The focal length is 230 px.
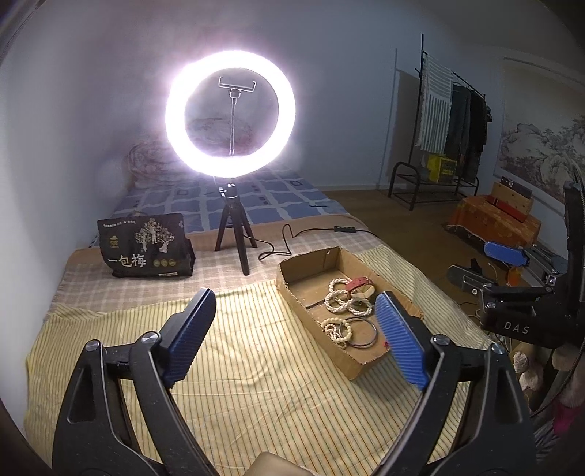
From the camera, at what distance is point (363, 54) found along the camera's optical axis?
58.43 inches

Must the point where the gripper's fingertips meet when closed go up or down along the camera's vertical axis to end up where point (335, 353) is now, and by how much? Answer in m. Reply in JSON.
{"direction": "down", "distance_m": 0.148}

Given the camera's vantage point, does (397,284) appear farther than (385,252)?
No

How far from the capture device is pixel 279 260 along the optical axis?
0.56m

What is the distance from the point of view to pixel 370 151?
201.5 centimetres

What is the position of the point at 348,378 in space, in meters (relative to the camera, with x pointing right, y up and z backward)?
(0.085, -0.226, -0.286)

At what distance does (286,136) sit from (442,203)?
2.33m

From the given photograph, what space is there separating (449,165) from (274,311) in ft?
7.72

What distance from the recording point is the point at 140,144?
0.88 meters

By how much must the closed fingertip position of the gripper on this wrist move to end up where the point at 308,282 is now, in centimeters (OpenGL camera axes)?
(3.3, -7.7, -34.7)

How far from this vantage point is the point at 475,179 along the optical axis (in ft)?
6.41

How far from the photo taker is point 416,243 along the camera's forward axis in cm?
133.9

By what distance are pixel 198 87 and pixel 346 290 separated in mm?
473

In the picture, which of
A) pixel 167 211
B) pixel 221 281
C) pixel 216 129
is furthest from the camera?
pixel 216 129

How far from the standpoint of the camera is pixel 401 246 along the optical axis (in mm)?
1305

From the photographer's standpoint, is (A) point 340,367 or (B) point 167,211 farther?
(B) point 167,211

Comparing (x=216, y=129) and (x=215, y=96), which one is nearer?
(x=216, y=129)

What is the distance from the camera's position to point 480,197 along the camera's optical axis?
4.743ft

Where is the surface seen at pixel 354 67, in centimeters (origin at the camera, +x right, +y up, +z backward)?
(53.9, 142.7, -153.8)

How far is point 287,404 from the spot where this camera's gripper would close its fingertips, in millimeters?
241

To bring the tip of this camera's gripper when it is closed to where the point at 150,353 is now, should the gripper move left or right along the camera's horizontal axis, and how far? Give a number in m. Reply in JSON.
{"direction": "left", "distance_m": 0.051}

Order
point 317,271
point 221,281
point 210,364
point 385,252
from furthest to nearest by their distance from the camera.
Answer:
point 385,252 → point 317,271 → point 221,281 → point 210,364

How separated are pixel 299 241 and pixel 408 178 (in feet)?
5.34

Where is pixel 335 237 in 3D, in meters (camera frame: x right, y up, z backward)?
(0.125, -0.020, -0.663)

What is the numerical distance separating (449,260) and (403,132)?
149.7 centimetres

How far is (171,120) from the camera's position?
328mm

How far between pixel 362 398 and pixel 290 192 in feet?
2.97
